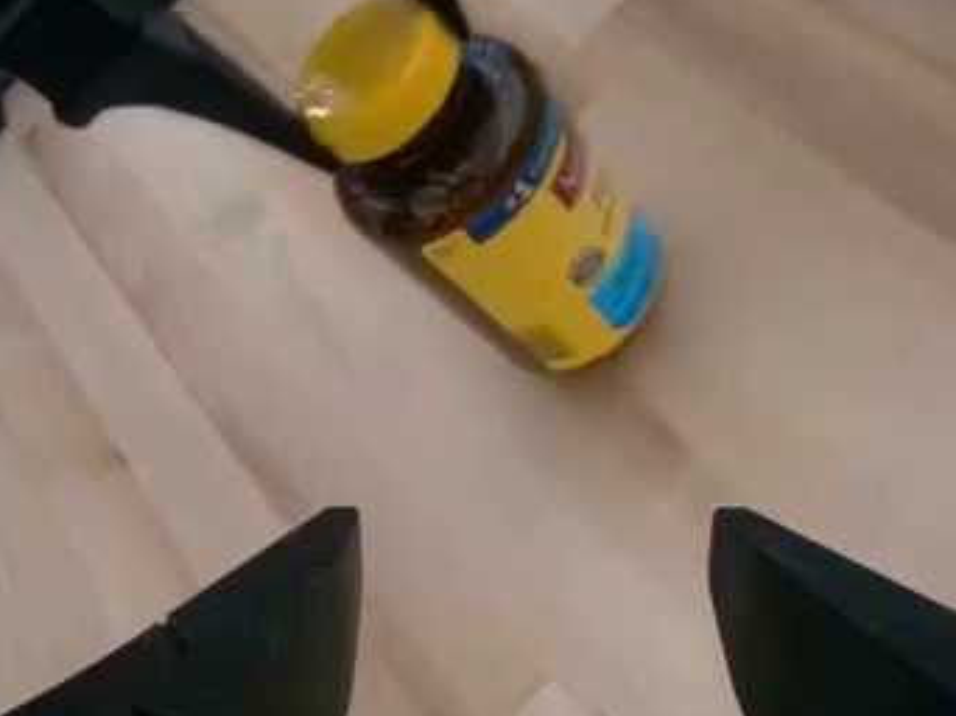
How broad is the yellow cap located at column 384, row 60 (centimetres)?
Best guess: 4.5 centimeters.
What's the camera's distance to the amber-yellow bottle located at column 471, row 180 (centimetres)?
It's 25.6 centimeters away.
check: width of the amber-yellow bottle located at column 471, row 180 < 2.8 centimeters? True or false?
false
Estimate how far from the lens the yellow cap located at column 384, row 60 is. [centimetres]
24.1 centimeters.
